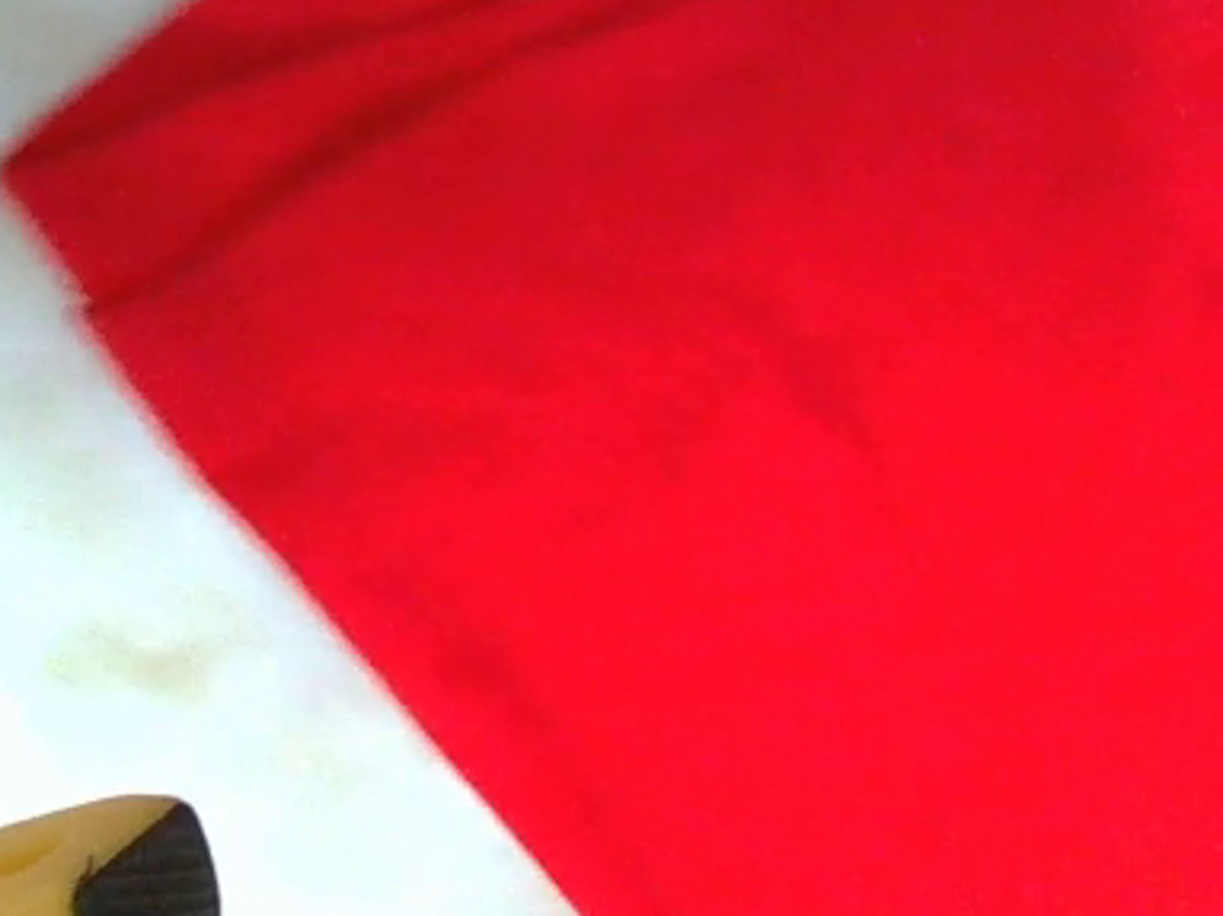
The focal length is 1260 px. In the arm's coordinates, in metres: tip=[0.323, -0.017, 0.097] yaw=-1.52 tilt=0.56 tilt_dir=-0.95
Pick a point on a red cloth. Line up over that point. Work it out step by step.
Red cloth: pixel (953, 269)
Where the gripper would land: (429, 576)
Error right in the picture ≈ 0.079 m
Error up in the picture ≈ 0.040 m
Picture right, in the arm's axes = (cos(yaw), sin(yaw)) = (cos(-1.52), sin(-1.52)) = (0.051, -0.999)
Picture up, in the arm's axes = (-sin(yaw), cos(yaw)) = (0.999, 0.051)
Move = error right · picture right + error up · picture up = 0.079 · (0.051, -0.999) + 0.040 · (0.999, 0.051) = (0.044, -0.077) m
Goal = tip + move = (0.323, -0.017) + (0.044, -0.077) = (0.367, -0.094) m
Distance to move = √(0.044² + (-0.077)²) = 0.089 m
Lined up already (within 0.02 m)? 0.089 ≥ 0.02, so no
